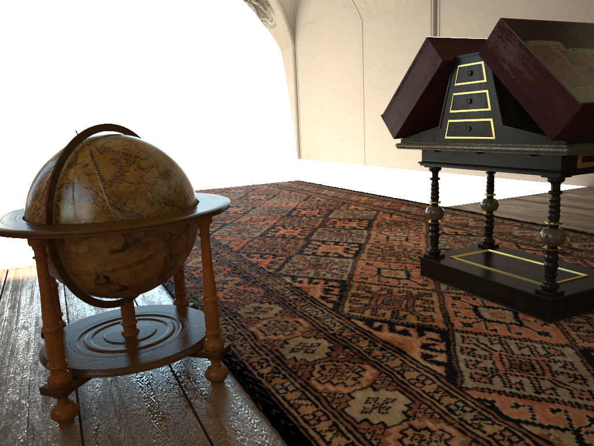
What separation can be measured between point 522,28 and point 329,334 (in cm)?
226

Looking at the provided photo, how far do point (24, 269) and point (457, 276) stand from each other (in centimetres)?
445

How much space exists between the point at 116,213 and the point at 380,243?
12.5 feet

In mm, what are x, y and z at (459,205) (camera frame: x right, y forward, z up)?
(2555, 8104, 432)

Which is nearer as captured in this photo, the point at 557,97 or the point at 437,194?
the point at 557,97

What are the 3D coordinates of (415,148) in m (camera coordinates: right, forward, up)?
(0.96, 4.18, 0.69)

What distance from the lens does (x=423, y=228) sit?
21.2 ft

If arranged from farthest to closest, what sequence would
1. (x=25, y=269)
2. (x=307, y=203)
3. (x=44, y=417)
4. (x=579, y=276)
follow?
(x=307, y=203)
(x=25, y=269)
(x=579, y=276)
(x=44, y=417)

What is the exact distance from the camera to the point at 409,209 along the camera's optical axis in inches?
309

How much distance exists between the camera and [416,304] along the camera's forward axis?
387cm

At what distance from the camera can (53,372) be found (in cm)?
248

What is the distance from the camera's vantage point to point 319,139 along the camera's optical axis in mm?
18534

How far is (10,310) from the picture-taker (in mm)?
4245

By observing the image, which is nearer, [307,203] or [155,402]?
[155,402]

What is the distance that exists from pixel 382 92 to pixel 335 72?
9.52 ft

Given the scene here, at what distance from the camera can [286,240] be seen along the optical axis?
20.2 ft

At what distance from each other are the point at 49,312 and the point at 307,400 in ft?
4.32

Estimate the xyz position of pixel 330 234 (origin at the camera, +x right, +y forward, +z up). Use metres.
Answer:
(0.41, 6.35, -0.02)

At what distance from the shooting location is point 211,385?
9.33ft

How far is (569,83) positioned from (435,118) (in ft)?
4.69

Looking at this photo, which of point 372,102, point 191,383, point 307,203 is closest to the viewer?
point 191,383

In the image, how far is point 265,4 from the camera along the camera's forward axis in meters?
18.9

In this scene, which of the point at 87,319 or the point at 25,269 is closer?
the point at 87,319
